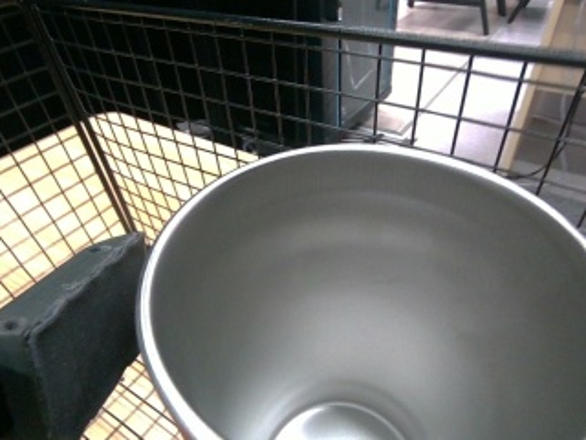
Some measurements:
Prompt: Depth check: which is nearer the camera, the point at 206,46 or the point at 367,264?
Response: It's the point at 367,264.

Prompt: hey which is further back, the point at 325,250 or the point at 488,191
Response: The point at 325,250.

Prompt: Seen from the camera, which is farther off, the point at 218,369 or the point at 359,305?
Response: The point at 359,305, it's more distant.

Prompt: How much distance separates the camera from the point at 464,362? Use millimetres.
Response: It's 104 millimeters away.

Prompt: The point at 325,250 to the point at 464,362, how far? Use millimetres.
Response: Close to 49 millimeters.

